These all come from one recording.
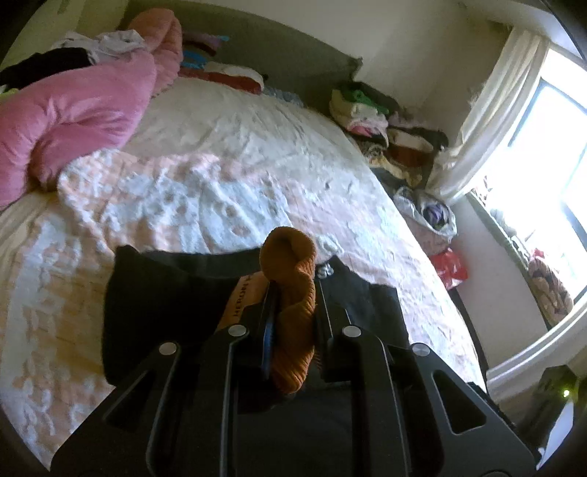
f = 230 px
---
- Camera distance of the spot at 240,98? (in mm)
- 1075mm
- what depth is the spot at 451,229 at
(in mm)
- 1339mm
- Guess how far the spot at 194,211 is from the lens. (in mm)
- 364mm
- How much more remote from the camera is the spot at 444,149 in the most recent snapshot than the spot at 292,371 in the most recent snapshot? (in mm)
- 1485mm
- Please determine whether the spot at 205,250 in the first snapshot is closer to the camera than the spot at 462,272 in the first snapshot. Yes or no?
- yes
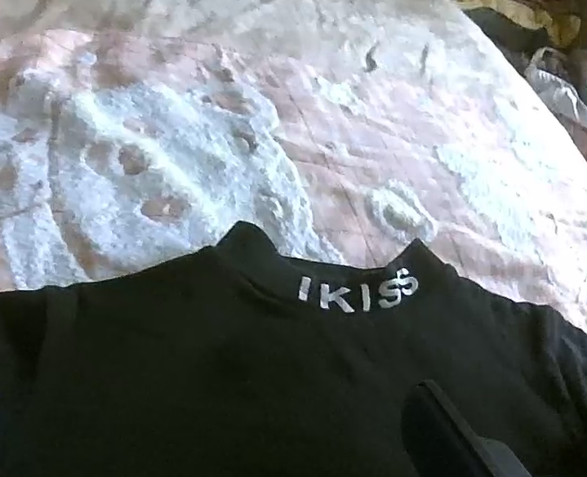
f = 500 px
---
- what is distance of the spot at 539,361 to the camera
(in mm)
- 332mm
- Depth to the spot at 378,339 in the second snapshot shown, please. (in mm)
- 295mm
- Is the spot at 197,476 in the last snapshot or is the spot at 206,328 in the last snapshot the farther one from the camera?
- the spot at 206,328 in the last snapshot
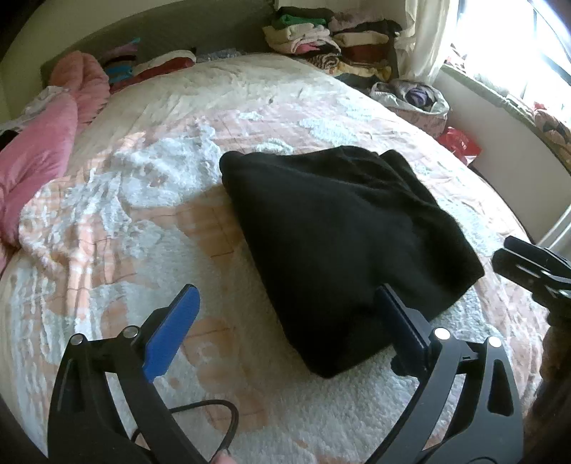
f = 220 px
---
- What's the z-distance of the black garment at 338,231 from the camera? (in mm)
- 161mm
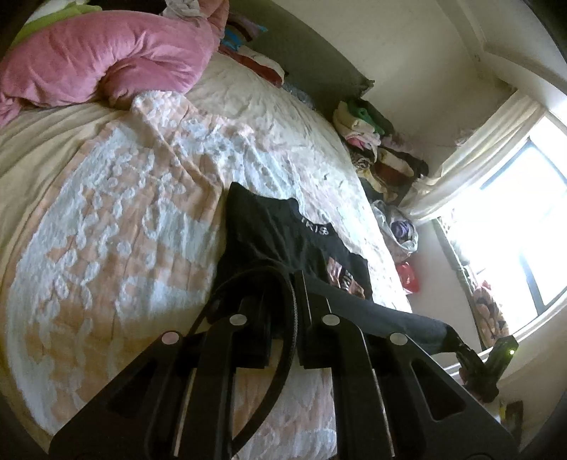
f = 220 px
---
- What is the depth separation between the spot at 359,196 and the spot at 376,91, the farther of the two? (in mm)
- 914mm
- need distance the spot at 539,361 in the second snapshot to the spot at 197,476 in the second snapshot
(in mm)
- 259mm
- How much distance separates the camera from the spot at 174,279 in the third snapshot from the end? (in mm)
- 267mm
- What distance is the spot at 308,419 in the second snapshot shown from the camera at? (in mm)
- 243mm
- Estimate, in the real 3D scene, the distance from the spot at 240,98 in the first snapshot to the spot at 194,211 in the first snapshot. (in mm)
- 1019mm
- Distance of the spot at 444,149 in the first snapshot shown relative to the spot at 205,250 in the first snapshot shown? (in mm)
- 2070mm
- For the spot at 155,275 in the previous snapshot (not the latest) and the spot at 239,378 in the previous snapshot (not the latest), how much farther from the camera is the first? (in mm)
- 53mm
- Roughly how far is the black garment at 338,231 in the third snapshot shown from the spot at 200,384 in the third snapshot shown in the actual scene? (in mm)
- 166mm
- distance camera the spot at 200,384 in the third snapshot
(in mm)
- 134mm
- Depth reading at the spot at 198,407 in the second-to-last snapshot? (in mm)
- 120mm
